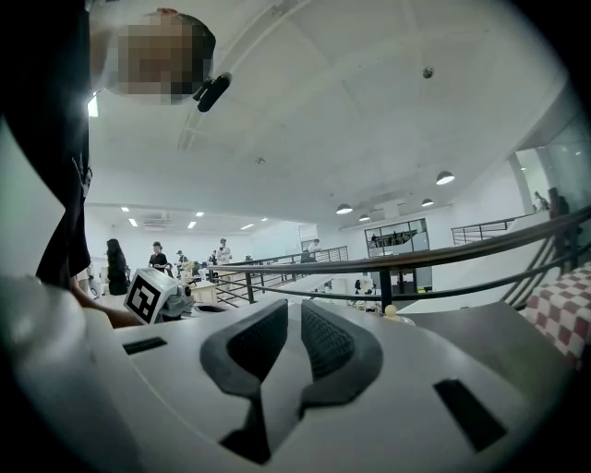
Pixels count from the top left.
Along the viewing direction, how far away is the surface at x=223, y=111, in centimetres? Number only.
185.6
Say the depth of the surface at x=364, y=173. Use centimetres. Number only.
410.3
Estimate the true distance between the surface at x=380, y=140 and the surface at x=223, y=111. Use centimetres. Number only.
356.3
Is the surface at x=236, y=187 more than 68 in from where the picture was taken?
Yes
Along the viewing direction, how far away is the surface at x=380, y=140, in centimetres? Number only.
279.5
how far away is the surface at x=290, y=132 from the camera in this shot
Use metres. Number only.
2.635
